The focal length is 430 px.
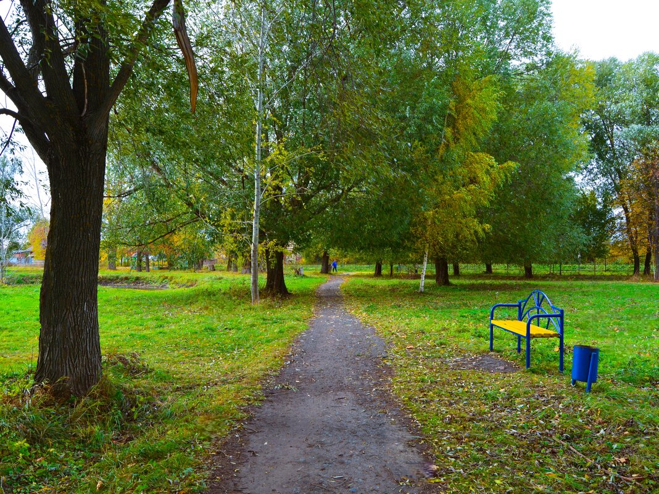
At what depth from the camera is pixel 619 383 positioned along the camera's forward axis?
565 cm

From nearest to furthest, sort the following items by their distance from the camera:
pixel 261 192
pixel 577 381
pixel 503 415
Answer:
pixel 503 415, pixel 577 381, pixel 261 192

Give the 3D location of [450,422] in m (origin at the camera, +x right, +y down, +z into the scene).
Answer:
(1.31, 1.90, 4.63)

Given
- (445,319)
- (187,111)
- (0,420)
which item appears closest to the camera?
(0,420)

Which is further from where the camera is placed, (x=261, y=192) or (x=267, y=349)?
(x=261, y=192)

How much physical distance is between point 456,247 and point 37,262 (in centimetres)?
5311

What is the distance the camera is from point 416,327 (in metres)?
10.3

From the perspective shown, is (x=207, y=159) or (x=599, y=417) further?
(x=207, y=159)

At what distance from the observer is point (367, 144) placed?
5.18 meters

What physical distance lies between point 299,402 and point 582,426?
315 centimetres

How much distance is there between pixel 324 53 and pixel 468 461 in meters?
4.72

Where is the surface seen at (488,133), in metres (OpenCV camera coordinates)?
(6.65, -4.75, 17.86)

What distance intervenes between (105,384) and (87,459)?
1166mm

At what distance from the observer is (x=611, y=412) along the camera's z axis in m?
4.50

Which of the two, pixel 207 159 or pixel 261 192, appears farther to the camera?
pixel 261 192

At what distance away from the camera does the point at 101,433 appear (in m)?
4.11

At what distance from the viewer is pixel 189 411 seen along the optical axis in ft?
16.0

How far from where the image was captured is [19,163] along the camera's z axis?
562 centimetres

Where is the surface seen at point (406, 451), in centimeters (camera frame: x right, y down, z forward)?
(72, 191, 399)

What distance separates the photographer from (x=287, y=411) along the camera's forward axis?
5121 millimetres

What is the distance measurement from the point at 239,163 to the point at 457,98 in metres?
8.54

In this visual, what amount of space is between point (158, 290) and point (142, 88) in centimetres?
2047

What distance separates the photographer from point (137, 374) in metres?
6.20
